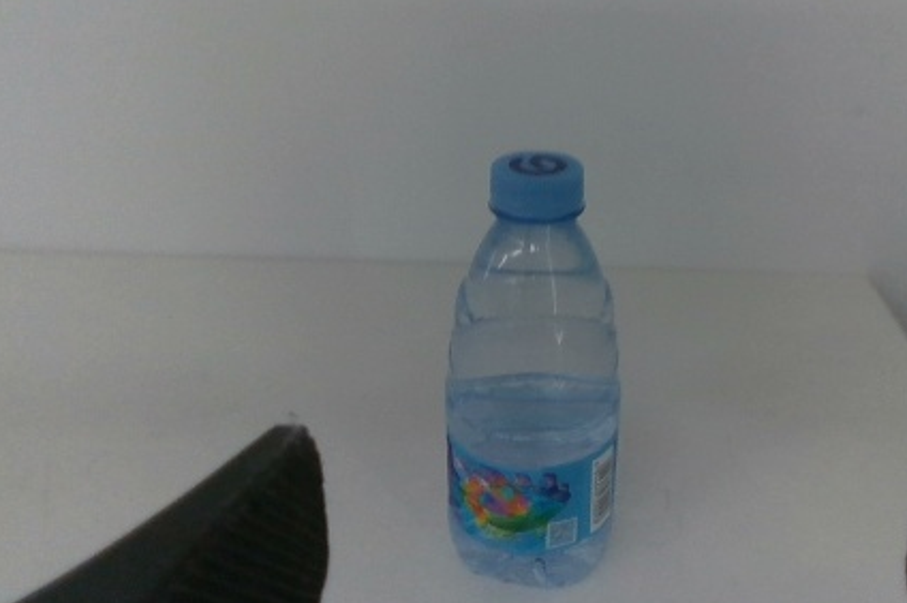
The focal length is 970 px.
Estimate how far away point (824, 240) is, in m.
0.641
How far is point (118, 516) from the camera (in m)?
0.400
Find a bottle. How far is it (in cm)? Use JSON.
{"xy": [533, 390], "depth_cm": 34.0}
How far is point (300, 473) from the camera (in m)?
0.106
